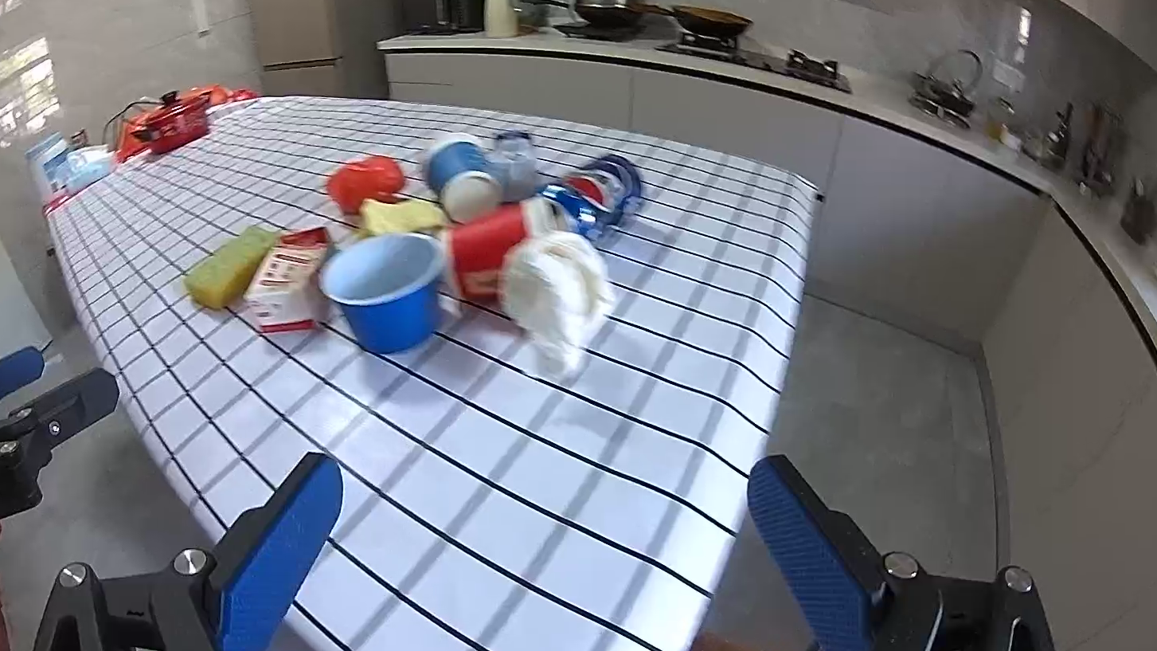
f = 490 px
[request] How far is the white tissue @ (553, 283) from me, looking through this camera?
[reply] The depth of the white tissue @ (553, 283) is 266 millimeters.
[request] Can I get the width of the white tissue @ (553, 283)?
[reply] The white tissue @ (553, 283) is approximately 65 millimeters in width.
